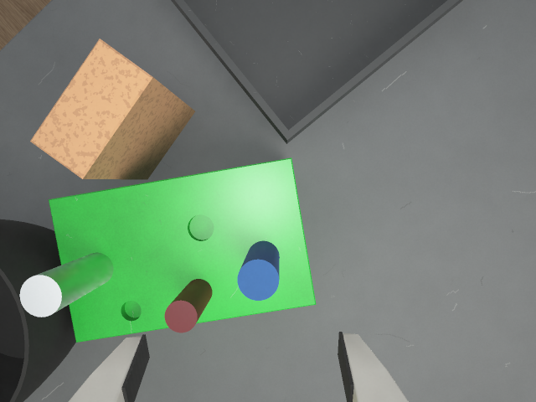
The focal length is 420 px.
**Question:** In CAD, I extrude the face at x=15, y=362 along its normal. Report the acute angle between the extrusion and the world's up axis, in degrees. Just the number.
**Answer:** 76

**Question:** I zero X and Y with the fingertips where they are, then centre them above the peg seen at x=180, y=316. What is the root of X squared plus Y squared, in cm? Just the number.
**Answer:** 2.8

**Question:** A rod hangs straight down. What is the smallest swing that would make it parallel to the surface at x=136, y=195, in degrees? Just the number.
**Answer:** 90

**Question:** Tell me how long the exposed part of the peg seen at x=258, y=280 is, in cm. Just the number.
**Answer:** 4.6

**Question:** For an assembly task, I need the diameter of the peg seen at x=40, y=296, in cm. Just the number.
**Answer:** 1.6

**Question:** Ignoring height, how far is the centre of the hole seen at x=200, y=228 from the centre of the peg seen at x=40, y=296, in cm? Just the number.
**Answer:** 5.3

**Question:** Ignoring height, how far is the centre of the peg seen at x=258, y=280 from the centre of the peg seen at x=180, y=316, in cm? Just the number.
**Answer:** 3.5

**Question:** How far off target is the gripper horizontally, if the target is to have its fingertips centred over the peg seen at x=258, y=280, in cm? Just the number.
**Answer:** 1.3

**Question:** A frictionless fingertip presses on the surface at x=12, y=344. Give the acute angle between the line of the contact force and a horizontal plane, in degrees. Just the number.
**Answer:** 90

